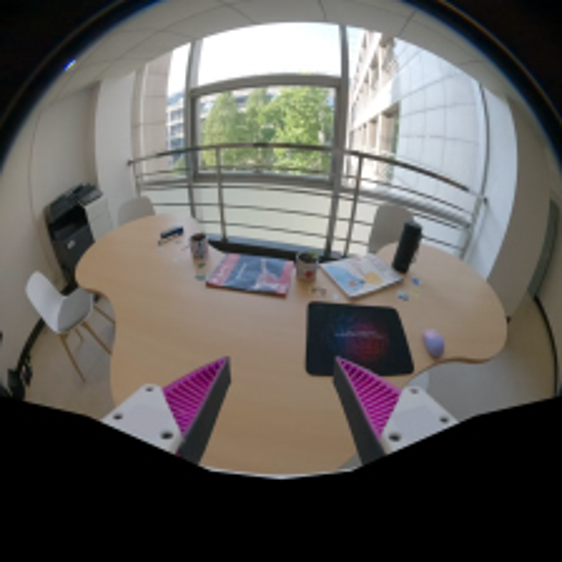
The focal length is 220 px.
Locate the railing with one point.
(277,171)

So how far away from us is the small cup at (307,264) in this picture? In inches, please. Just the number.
27.8

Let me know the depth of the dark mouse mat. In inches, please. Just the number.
22.5

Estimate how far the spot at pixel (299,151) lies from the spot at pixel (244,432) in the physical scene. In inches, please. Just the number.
78.2

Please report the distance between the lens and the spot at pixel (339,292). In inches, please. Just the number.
28.3

